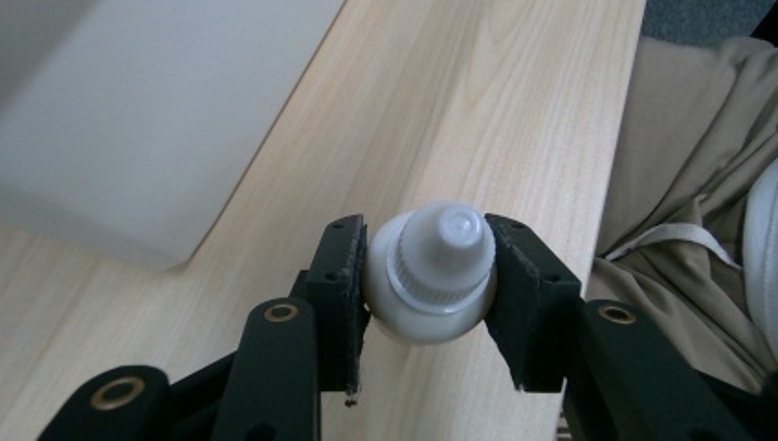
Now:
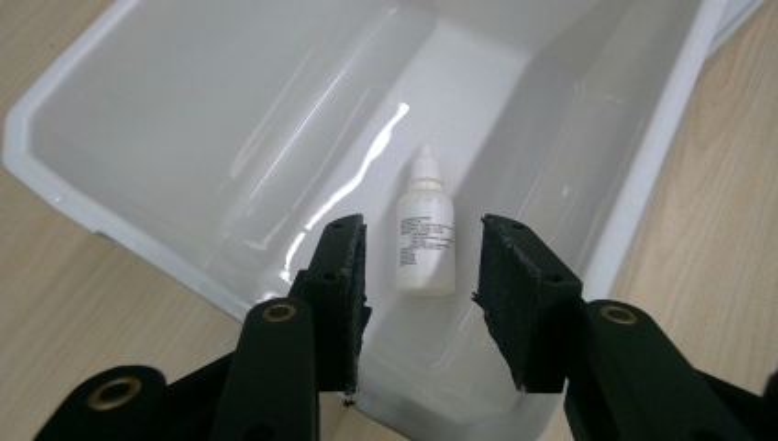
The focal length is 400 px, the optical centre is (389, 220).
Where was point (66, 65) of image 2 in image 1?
out of view
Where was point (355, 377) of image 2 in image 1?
on the gripper
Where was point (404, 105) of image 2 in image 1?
out of view
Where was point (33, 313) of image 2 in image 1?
out of view
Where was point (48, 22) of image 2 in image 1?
out of view
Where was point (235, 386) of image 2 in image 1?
on the gripper
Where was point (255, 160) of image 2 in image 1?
out of view
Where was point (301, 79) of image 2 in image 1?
out of view
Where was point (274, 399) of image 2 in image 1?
on the gripper
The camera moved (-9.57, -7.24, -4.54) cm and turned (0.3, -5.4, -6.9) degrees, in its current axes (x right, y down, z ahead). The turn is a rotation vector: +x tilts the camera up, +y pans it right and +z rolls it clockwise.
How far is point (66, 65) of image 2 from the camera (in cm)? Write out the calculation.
In image 1: out of view, so can't triangulate
Estimated depth ~ 13.0 cm
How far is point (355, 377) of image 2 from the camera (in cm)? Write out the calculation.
In image 1: it moves with the camera, so can't triangulate
Estimated depth ~ 7.8 cm
